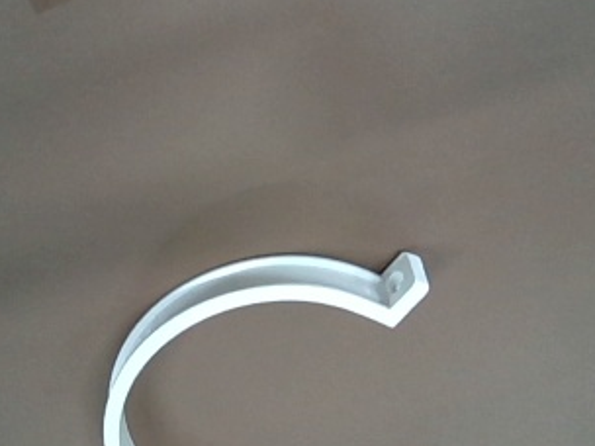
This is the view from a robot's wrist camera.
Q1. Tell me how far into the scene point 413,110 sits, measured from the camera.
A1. I'd estimate 30.9 cm.

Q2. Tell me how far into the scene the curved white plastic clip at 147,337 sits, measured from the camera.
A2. I'd estimate 31.9 cm.

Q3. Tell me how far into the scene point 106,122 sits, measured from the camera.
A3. I'd estimate 29.2 cm.

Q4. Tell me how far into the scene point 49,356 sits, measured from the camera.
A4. I'd estimate 33.9 cm.

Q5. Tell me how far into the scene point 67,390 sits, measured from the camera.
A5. I'd estimate 34.9 cm.

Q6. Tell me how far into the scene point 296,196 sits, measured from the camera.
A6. I'd estimate 31.9 cm.

